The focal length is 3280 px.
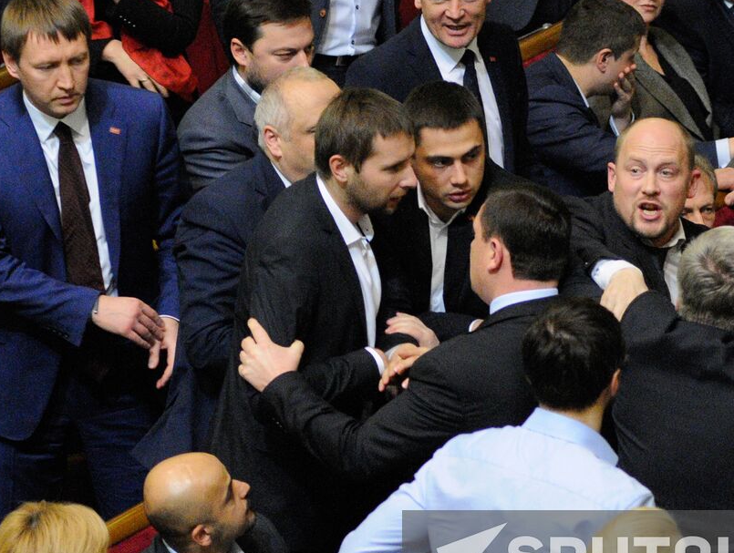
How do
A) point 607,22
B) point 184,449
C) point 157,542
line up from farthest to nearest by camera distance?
point 607,22
point 184,449
point 157,542

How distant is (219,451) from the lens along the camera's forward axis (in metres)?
6.67

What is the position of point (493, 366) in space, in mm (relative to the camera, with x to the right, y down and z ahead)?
(221, 157, 5700)

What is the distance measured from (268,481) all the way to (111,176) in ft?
4.17

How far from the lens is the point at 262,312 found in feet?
20.8

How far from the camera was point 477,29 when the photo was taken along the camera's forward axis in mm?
8289

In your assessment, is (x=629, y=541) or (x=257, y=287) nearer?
(x=629, y=541)

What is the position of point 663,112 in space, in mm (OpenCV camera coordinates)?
(847, -469, 9357)

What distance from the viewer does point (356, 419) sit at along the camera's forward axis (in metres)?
6.21

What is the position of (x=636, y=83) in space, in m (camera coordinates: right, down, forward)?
(0.77, -0.55, 9.36)

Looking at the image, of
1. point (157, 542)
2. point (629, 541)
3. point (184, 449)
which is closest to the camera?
point (629, 541)

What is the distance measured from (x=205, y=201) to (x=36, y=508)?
174cm

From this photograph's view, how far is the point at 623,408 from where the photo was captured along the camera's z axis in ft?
19.2

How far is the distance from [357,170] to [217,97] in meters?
1.78

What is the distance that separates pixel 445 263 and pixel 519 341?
139 centimetres

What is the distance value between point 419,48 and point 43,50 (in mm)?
1362

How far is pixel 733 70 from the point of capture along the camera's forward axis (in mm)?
9846

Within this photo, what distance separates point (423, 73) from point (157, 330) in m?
1.17

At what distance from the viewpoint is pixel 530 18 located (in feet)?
34.6

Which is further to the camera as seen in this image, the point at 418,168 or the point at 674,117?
the point at 674,117

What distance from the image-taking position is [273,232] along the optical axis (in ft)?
21.0

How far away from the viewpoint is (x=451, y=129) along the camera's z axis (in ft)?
22.7

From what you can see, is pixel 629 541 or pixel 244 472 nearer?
pixel 629 541
